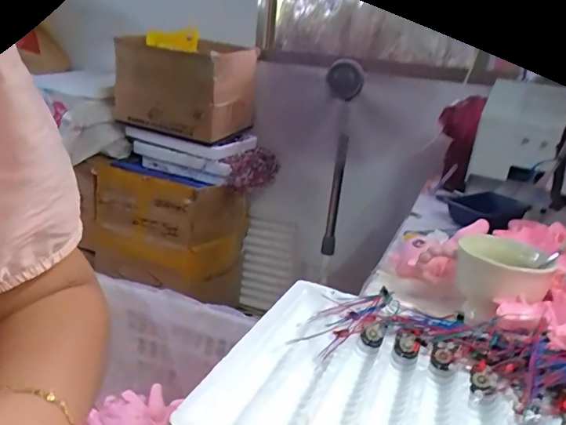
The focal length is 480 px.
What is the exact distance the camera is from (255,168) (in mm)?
1537

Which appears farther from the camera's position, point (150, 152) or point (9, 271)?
point (150, 152)

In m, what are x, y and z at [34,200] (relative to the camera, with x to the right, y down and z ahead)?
(-0.128, -0.006, 0.247)

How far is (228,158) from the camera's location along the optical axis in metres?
1.473

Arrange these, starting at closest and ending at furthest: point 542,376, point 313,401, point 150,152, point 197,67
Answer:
1. point 313,401
2. point 542,376
3. point 197,67
4. point 150,152

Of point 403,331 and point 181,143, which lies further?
point 181,143

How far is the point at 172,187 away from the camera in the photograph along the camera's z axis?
1413mm

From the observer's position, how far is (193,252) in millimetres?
1397

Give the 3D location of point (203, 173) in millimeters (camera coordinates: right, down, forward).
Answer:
(-243, -118, 1464)

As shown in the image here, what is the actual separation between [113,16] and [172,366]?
1040 millimetres

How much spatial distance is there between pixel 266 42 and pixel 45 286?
4.408 feet

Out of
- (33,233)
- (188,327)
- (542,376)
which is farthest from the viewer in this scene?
(188,327)

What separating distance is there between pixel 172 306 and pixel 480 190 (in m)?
0.748

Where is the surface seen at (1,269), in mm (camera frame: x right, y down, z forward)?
(-154, 31, 263)

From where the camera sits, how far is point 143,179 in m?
1.466

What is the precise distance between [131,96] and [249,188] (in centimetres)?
47.6

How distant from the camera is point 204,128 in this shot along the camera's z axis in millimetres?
1409

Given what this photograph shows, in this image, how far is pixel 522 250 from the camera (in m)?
0.579

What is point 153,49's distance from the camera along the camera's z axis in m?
1.439

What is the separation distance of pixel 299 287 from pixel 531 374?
225mm

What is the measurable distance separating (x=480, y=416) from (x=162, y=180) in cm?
121.1

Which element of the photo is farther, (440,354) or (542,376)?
(440,354)

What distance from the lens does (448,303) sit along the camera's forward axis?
59.9cm
